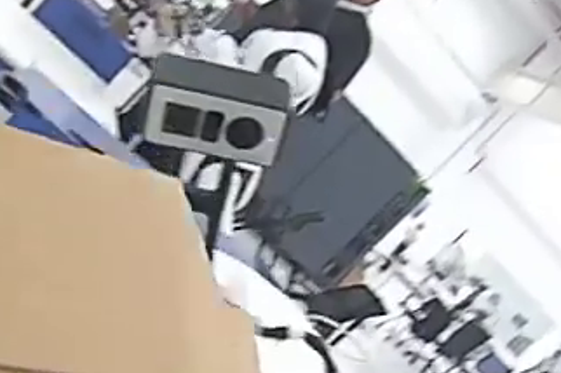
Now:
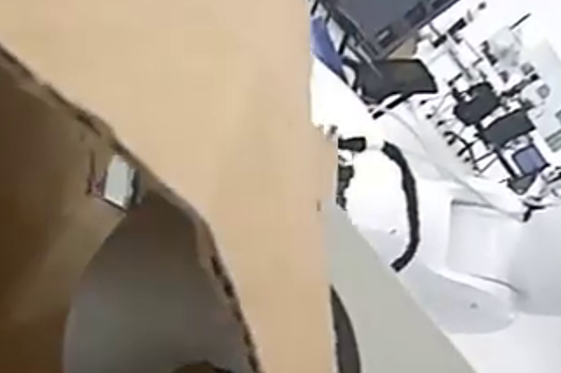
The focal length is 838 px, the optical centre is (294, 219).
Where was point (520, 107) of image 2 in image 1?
[474, 318]
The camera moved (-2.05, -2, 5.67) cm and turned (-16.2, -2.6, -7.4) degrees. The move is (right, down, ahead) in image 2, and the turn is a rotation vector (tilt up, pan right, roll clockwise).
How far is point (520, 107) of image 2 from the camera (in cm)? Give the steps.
Match in image 1: (474, 318)
Lens distortion: small
Without the rotation = (474, 318) rotated by (16.2, 2.6, 7.4) degrees = (516, 105)
Parallax in x = 516 − 520 = -4 px, too small to triangulate
Depth ≈ 733.5 cm
